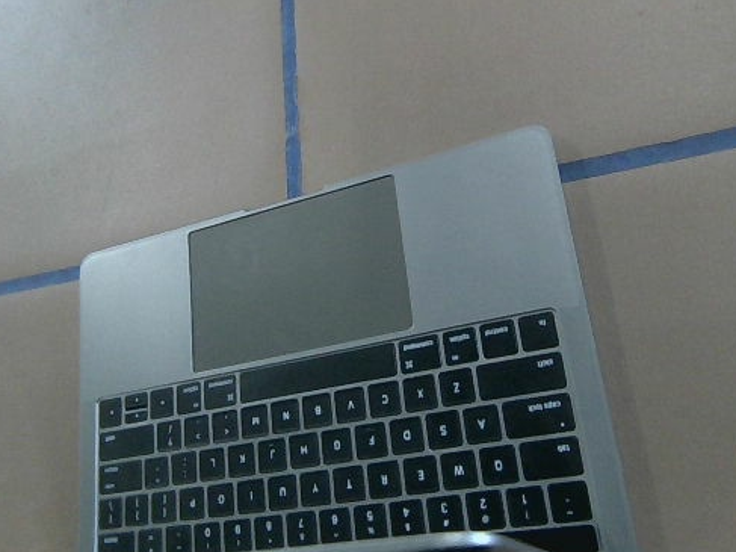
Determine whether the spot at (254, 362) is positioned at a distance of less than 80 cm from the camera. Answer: Yes.
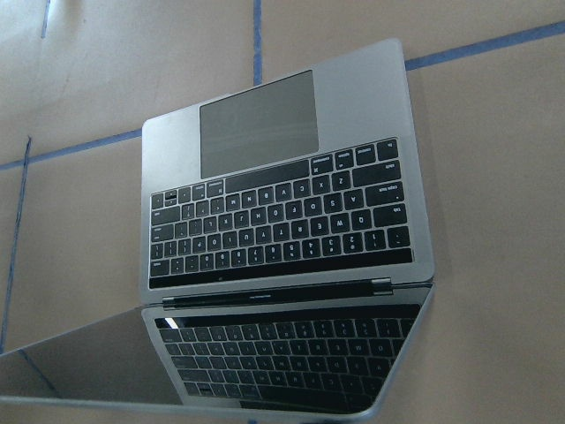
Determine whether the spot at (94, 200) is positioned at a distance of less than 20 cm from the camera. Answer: No.
